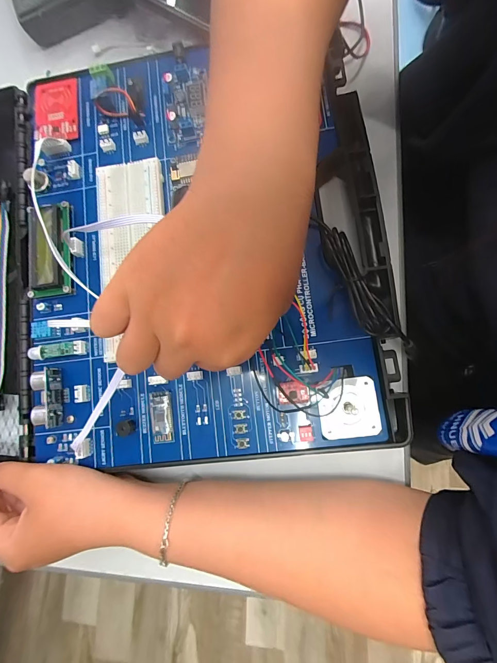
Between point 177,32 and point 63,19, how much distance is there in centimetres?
11.7

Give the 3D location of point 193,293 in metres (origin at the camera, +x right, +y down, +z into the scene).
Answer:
(-0.025, -0.017, 0.144)

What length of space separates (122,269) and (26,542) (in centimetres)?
19.9

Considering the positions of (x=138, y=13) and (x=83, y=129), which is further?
(x=138, y=13)

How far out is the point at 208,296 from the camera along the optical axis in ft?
0.471

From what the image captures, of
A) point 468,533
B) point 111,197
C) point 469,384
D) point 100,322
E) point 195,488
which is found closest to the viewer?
point 100,322

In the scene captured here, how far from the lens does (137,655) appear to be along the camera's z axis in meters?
0.799

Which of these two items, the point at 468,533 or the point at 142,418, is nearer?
the point at 468,533

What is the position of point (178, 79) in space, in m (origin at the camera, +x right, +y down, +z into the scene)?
(-0.061, -0.218, 0.277)

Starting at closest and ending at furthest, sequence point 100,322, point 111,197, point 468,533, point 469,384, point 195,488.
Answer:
point 100,322, point 468,533, point 195,488, point 111,197, point 469,384

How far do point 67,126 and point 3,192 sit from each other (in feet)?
0.298

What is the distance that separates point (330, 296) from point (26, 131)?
30.8 cm

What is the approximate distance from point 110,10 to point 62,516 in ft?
1.501

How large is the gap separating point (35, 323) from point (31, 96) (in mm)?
215

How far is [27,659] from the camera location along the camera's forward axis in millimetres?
824

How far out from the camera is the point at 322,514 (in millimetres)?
213

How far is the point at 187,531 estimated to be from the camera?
21.2 centimetres

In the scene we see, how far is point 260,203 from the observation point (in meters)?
0.136

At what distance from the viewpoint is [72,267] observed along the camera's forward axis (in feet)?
0.891

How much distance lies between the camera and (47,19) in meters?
0.319

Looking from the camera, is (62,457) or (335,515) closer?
(335,515)

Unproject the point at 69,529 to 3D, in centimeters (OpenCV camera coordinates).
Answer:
(-11.7, 13.0, 21.1)

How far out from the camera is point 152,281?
0.147m
